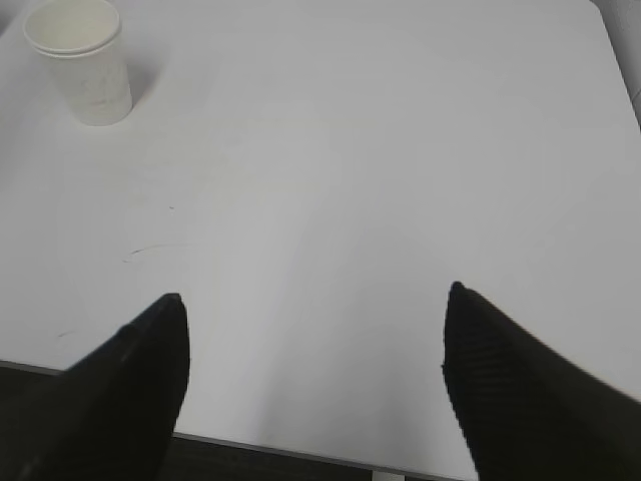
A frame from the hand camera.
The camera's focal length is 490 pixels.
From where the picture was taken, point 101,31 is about 418 mm away.
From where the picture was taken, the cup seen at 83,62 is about 384 mm away.
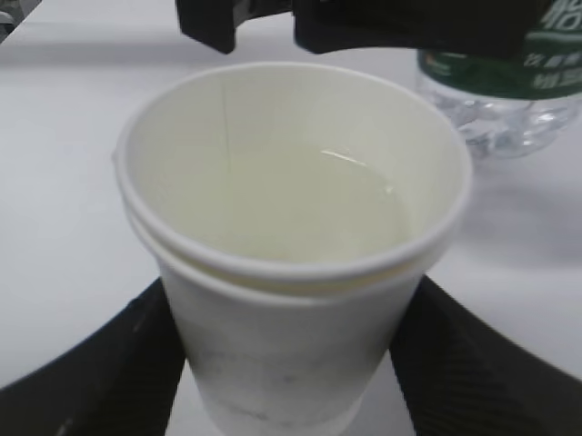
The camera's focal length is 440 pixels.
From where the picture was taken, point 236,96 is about 117 mm away.
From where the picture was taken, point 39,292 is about 228 mm away.
